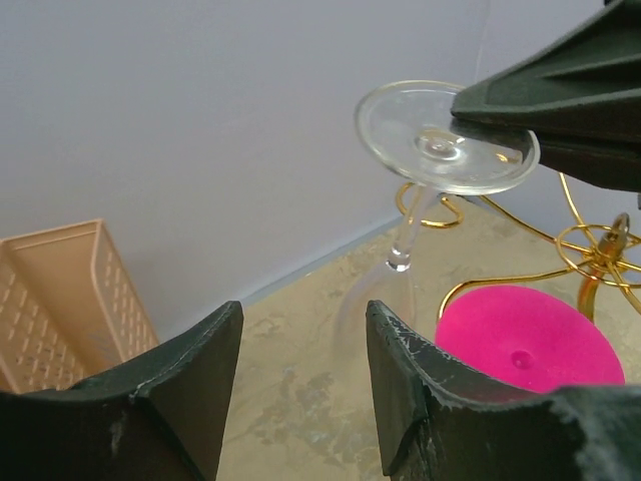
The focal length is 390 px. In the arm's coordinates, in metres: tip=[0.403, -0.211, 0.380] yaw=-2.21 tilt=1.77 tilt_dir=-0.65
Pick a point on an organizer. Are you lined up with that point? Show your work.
Organizer: pixel (74, 320)
Where the gripper would land if it went straight down: below the image
Gap right in the image ≈ -0.261 m
Gap up in the image ≈ 0.177 m
Image right, in the arm's axes = (cos(yaw), sin(yaw)) = (cos(-2.21), sin(-2.21)) = (-0.597, -0.803)
Image up, in the arm's axes = (-sin(yaw), cos(yaw)) = (0.803, -0.597)
Move = gap right × image right + gap up × image up = -0.261 × (-0.597, -0.803) + 0.177 × (0.803, -0.597) = (0.298, 0.104) m
Target = tip + move = (0.403, -0.211) + (0.298, 0.104) = (0.701, -0.107) m
Length of the move = √(0.298² + 0.104²) = 0.316 m
Lined up (within 0.02 m)? 0.316 ≥ 0.02, so no
